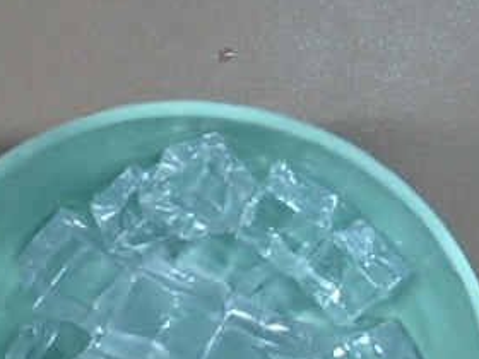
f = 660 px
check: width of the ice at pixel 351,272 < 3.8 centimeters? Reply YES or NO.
YES
